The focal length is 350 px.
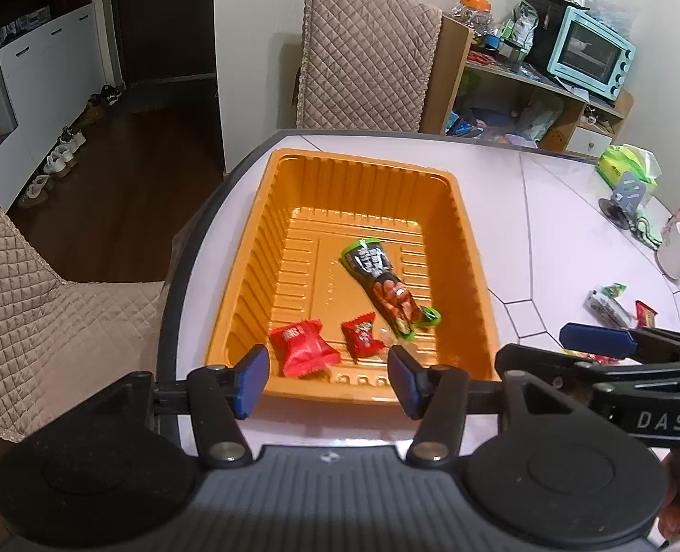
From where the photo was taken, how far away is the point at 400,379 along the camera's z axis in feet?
0.379

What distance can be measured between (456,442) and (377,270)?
0.913ft

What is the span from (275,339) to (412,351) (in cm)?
12.4

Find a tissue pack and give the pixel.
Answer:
[627,164]

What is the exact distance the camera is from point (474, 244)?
31.8 cm

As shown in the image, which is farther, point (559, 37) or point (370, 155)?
point (559, 37)

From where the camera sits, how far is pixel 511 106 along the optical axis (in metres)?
1.321

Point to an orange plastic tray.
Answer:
[366, 157]

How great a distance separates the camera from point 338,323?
32.4 centimetres

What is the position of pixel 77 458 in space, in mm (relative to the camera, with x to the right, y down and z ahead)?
(-51, 37, 46)

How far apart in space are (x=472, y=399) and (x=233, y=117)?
4.829 ft

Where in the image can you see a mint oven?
(594,57)

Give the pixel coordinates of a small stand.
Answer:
(627, 197)

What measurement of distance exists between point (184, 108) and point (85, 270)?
1.428m

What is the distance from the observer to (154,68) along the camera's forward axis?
217.2cm

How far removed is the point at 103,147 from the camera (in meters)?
1.701

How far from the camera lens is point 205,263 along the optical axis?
349mm

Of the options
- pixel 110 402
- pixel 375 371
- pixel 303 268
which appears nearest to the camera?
pixel 110 402

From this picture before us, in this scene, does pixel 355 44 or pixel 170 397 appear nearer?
pixel 170 397

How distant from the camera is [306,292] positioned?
0.342 metres

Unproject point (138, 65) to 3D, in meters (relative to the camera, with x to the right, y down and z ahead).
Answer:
(-1.664, -1.744, 2.121)
